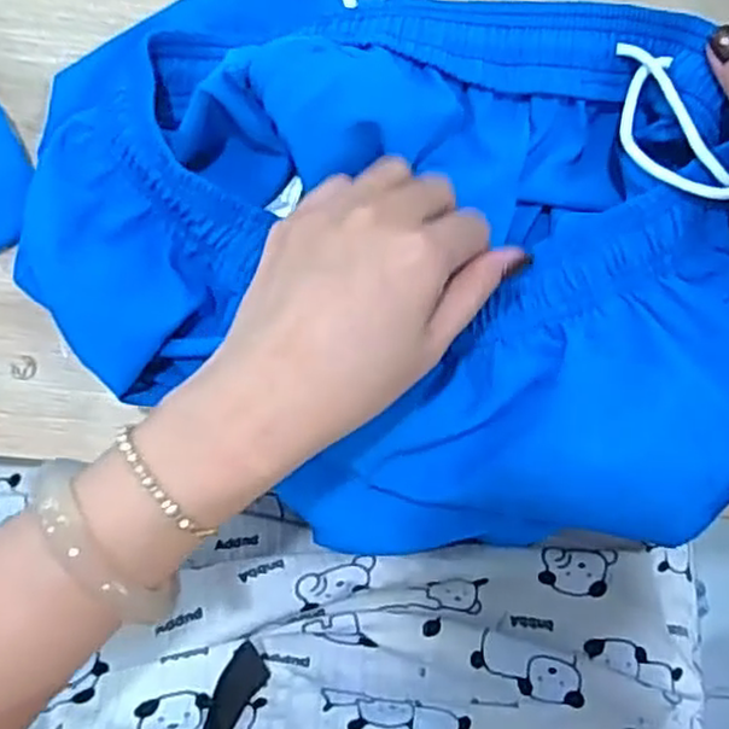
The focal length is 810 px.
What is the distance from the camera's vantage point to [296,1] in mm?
408

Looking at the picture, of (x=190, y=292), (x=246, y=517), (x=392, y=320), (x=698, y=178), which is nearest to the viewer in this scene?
(x=392, y=320)

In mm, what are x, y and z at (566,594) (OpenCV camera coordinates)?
(114, 129, 451)

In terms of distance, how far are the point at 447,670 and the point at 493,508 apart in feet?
0.31

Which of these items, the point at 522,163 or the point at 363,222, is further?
the point at 522,163

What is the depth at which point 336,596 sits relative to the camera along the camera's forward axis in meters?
0.44

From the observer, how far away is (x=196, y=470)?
280 millimetres

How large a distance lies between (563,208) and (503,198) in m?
0.03

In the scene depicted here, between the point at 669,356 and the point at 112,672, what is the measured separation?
0.31 metres

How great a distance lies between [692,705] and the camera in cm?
45.2

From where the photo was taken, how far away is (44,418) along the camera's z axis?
41.4 centimetres

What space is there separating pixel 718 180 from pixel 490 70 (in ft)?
0.39

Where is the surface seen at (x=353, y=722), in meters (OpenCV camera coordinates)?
(-0.004, 0.160, 0.370)

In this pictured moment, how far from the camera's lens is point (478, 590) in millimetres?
466

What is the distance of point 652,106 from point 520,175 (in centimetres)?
7.3

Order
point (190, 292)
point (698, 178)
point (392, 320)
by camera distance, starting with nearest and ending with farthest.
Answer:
point (392, 320)
point (698, 178)
point (190, 292)

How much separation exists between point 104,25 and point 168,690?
33.0 cm

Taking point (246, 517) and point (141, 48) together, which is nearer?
point (141, 48)

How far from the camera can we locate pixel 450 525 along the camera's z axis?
1.332 ft

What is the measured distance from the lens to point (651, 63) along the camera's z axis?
1.200ft

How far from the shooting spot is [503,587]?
45.9 centimetres

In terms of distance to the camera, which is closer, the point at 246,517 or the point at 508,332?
the point at 508,332

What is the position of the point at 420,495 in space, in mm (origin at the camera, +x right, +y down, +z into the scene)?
(27, 62, 386)
